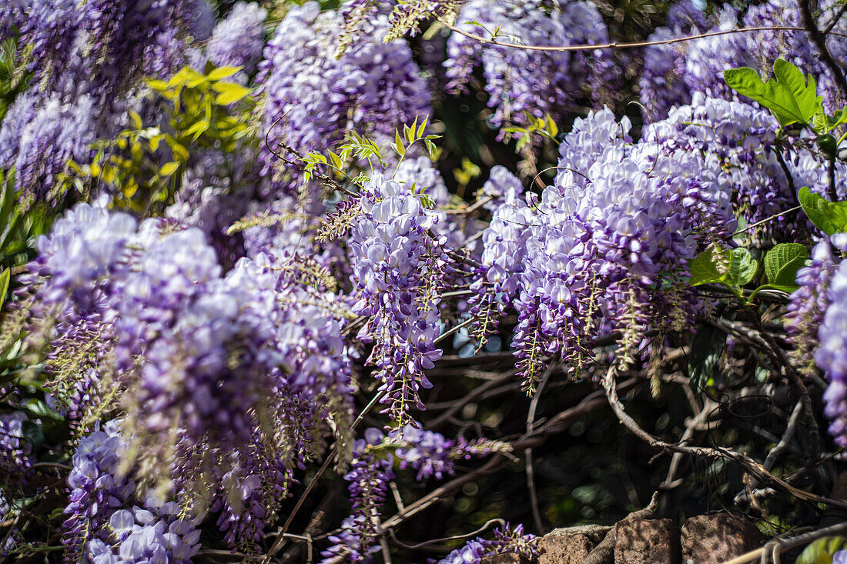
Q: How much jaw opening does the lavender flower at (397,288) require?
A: 8.0cm
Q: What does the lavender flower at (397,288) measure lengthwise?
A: 23.3cm
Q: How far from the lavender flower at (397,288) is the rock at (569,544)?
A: 36.3cm
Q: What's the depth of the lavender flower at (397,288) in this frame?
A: 75.5cm
